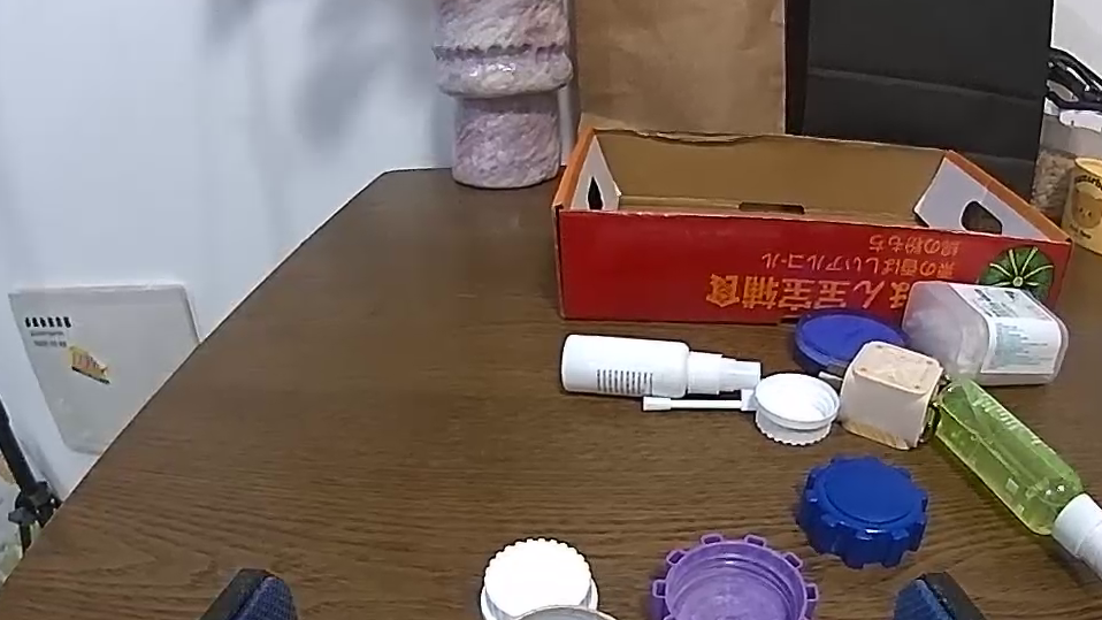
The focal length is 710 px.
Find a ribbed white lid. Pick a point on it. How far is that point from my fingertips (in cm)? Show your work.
Where the fingertips would meet: at (590, 551), depth ≈ 13.1 cm
Ribbed white lid: at (537, 582), depth ≈ 23.1 cm
Forward = object depth - fingertip depth = 23.1 - 13.1 = 10.0 cm
Right of the fingertips ≈ -1.8 cm
Down from the fingertips ≈ 3.8 cm
Total distance = sqrt(forward^2 + right^2 + down^2) = sqrt(10.0^2 + (-1.8)^2 + 3.8^2) = 10.8 cm
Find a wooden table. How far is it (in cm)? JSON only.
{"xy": [391, 352], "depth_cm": 39.5}
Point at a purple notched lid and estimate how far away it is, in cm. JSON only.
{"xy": [733, 605], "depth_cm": 22.2}
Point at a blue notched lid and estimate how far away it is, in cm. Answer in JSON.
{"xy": [863, 507], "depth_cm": 25.6}
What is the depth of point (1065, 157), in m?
0.591
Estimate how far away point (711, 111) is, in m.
0.639
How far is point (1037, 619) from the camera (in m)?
0.218
